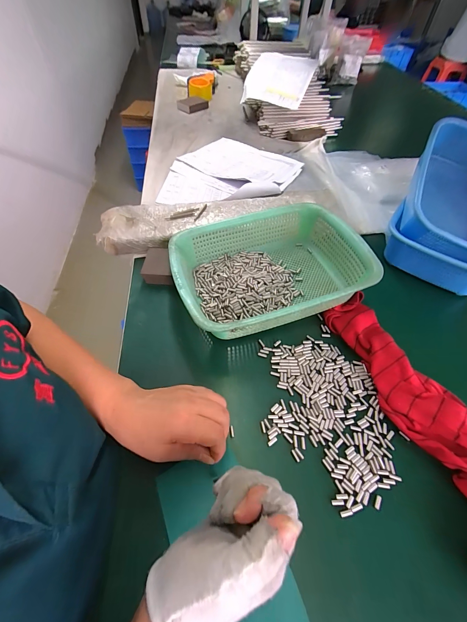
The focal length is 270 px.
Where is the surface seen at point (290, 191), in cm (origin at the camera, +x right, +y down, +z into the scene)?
(14.4, -30.4, 68.7)

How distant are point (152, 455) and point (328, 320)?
12.27 inches

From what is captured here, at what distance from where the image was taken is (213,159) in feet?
2.58

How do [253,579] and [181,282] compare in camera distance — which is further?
[181,282]

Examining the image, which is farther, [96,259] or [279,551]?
[96,259]

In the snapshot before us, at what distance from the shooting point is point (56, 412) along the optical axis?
0.681ft

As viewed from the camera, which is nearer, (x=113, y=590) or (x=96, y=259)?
(x=113, y=590)

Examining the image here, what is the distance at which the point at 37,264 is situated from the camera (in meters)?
1.39

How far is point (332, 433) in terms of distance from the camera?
0.34 metres

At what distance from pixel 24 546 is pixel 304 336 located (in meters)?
0.37

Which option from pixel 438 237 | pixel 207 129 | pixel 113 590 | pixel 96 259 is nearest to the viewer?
pixel 113 590

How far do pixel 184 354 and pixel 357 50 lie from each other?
1.62 metres

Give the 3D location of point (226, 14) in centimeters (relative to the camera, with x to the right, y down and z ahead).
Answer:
(-5.5, -220.4, 200.9)

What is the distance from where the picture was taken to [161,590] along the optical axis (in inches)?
7.05

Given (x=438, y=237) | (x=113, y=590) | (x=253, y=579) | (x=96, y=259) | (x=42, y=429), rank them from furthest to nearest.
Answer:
(x=96, y=259) → (x=438, y=237) → (x=113, y=590) → (x=42, y=429) → (x=253, y=579)

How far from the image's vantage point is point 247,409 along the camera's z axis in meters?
0.35

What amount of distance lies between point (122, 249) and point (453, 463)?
22.64 inches

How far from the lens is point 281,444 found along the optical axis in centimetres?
32.9

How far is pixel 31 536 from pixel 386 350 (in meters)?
0.41

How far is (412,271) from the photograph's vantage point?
0.51 m

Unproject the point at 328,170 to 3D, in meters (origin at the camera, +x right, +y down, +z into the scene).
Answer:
(0.265, -0.393, 0.757)

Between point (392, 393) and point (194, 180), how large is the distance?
0.64m

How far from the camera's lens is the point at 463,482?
0.30 meters
